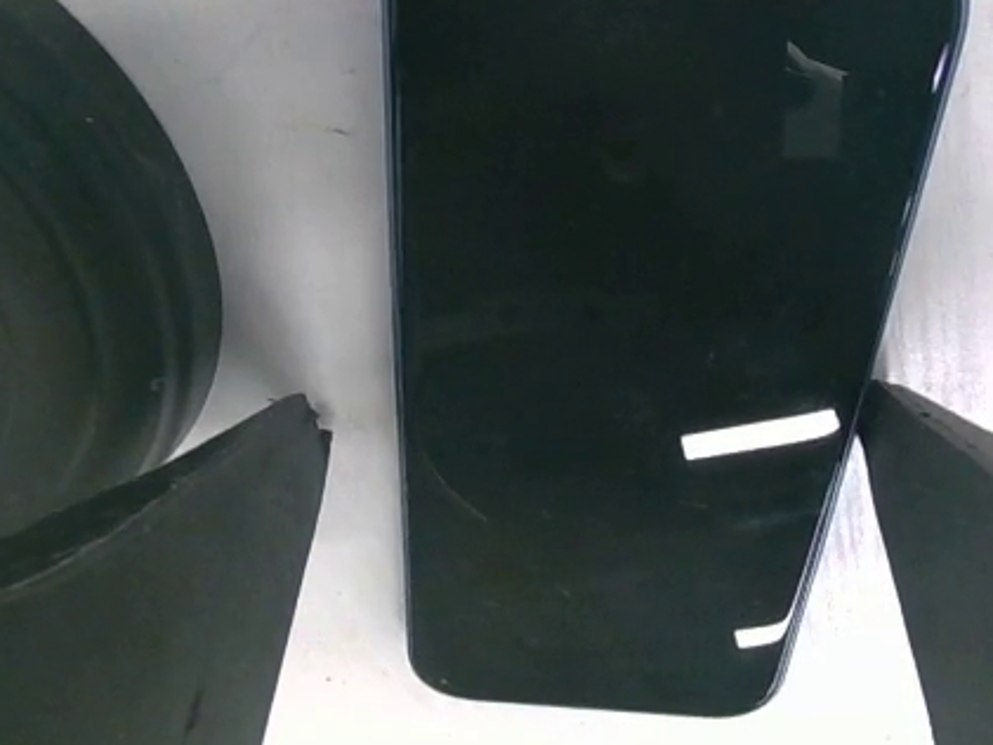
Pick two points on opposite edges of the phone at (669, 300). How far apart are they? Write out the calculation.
Actual size ≈ 7.3 cm
Edges: (394, 279), (883, 317)
Size in the image = √((883 - 394)² + (317 - 279)²) = 490 px
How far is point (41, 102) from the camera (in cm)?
11.5
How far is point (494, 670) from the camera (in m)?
0.176
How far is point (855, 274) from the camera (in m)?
0.134
